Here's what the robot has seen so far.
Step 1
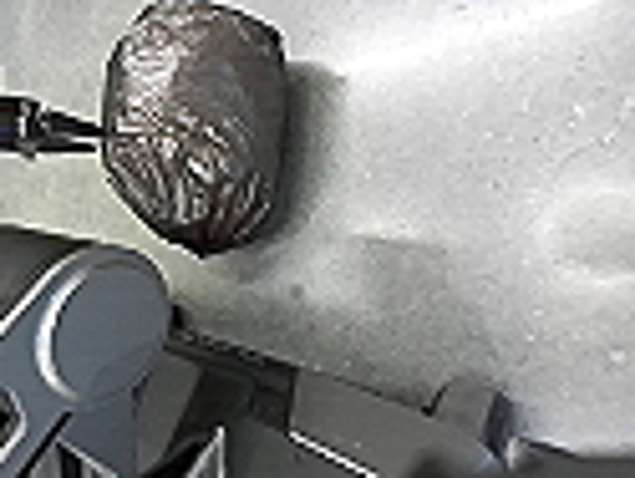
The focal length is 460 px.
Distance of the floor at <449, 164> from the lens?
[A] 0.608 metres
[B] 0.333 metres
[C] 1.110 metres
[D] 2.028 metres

A

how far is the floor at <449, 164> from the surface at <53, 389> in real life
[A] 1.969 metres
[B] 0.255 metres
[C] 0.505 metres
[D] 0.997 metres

C

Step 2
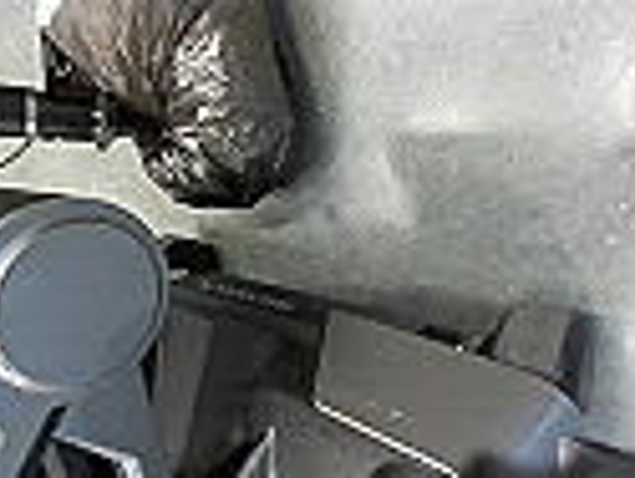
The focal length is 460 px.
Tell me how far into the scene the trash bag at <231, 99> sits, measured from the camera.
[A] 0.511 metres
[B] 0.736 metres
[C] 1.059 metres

A

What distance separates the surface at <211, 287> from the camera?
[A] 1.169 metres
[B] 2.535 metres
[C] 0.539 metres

C

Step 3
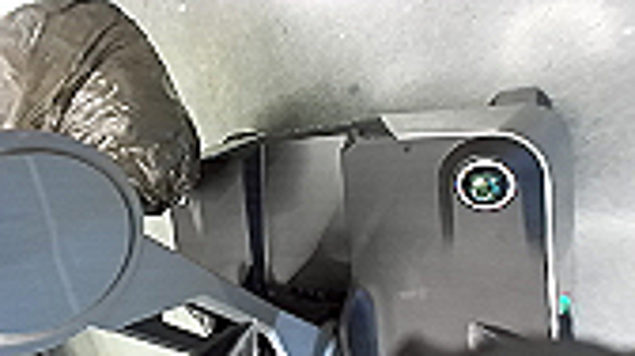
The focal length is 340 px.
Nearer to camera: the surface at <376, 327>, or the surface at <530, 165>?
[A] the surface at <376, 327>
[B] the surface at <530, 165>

B

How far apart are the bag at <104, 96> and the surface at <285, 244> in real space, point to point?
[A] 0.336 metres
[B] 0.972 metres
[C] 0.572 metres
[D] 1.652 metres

A

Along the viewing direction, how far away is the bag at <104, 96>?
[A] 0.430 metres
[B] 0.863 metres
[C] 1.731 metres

A

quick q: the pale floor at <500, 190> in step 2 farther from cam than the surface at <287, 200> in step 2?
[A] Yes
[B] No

B

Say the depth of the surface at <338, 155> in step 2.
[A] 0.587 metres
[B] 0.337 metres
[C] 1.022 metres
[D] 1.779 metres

A

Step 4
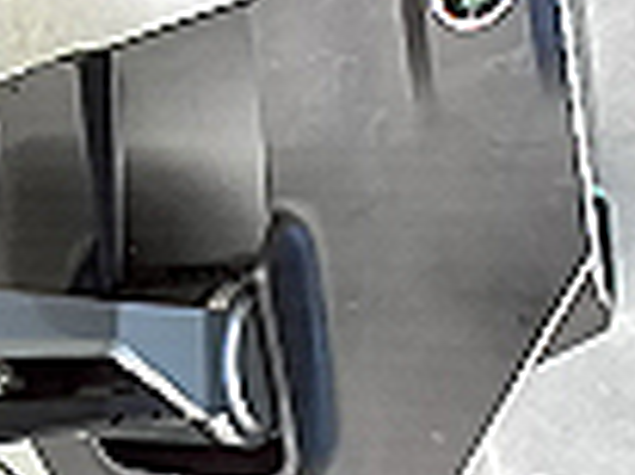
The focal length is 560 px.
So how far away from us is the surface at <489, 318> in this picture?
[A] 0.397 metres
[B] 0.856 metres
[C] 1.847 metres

A

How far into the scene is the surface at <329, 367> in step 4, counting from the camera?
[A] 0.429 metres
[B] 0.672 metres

A

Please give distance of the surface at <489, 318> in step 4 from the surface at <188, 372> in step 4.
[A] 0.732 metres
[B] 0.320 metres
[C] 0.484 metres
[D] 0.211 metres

D

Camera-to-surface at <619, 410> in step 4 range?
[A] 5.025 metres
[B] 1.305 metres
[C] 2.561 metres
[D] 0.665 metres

D

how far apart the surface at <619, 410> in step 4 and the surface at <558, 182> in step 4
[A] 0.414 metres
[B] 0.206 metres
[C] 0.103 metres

A

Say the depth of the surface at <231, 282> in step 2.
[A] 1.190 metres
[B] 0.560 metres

B

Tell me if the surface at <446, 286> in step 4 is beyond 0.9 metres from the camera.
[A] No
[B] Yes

A

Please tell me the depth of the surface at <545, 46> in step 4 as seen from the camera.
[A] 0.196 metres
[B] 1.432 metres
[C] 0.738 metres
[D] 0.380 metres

D

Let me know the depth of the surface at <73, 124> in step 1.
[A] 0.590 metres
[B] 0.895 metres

A

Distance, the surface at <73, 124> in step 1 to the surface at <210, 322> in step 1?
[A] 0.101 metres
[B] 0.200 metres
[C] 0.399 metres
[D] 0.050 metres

C

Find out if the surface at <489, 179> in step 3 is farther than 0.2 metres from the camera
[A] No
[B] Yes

B

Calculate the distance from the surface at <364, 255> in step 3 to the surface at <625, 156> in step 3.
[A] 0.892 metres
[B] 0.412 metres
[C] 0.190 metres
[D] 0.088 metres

B

